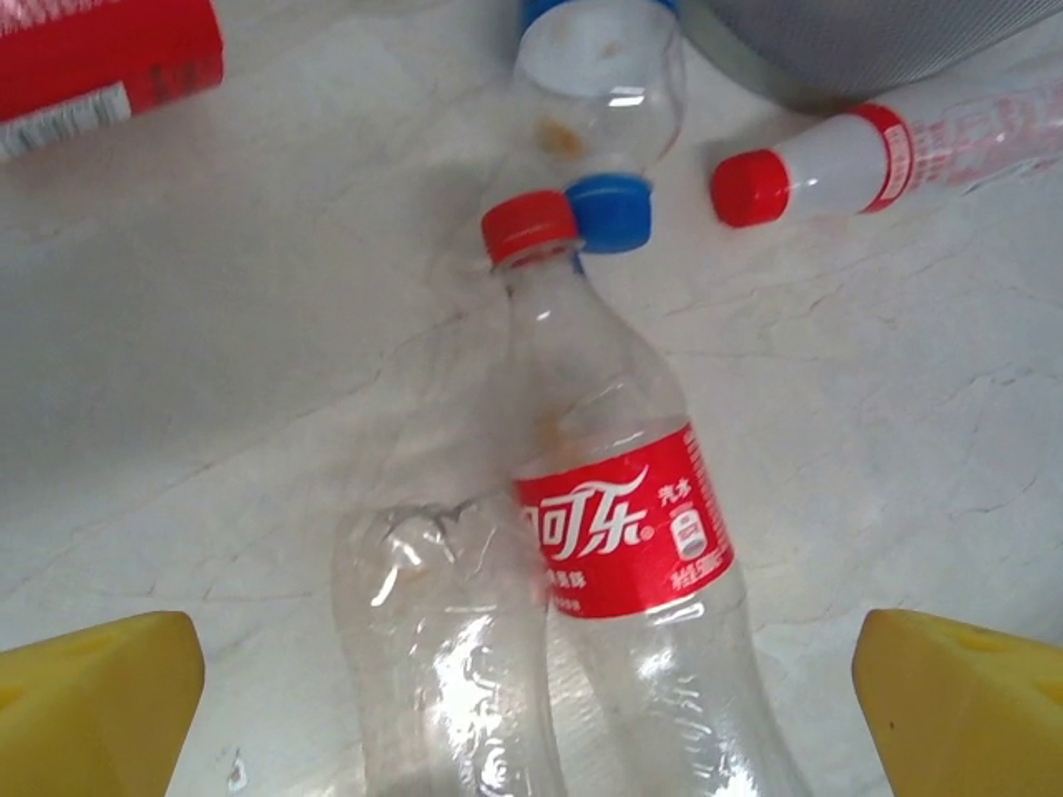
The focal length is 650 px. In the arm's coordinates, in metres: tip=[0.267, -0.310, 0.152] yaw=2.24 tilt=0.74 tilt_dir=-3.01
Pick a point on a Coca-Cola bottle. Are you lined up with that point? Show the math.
Coca-Cola bottle: at (623, 535)
Going straight down, the gripper lands at: (359, 572)
Gap right in the image ≈ 0.070 m
Gap up in the image ≈ 0.011 m
Image right, in the arm's axes = (cos(yaw), sin(yaw)) = (cos(2.24), sin(2.24)) = (-0.620, 0.784)
Image up, in the arm's axes = (-sin(yaw), cos(yaw)) = (-0.784, -0.620)
Move = gap right × image right + gap up × image up = 0.070 × (-0.620, 0.784) + 0.011 × (-0.784, -0.620) = (-0.052, 0.048) m
New position = tip + move = (0.267, -0.310) + (-0.052, 0.048) = (0.215, -0.262) m
Distance to move = √((-0.052)² + 0.048²) = 0.071 m
Lined up (within 0.02 m)? 0.071 ≥ 0.02, so no
